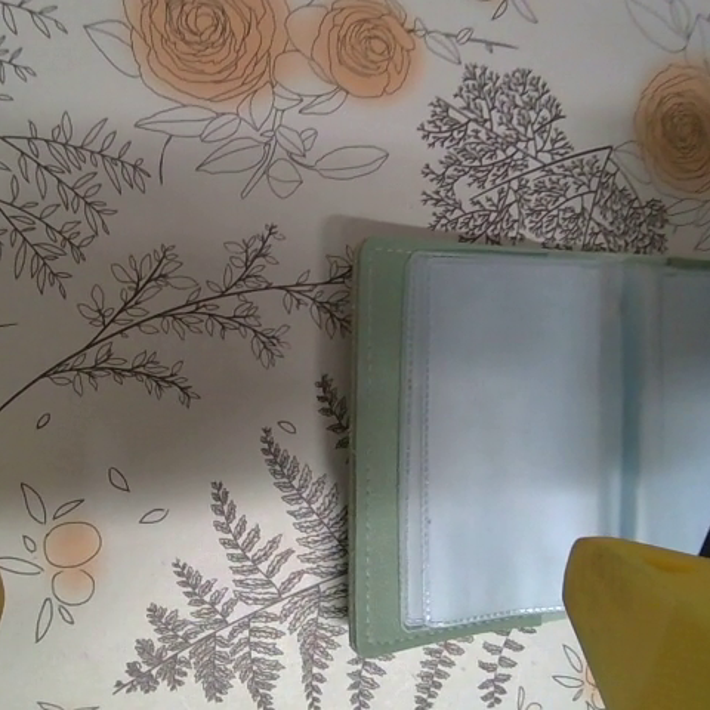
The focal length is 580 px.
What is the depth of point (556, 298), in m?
0.164
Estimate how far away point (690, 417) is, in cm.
17.5
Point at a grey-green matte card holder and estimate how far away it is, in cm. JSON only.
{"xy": [546, 400], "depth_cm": 16.3}
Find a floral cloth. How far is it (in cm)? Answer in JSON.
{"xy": [80, 213], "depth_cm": 13.4}
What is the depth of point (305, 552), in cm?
14.8
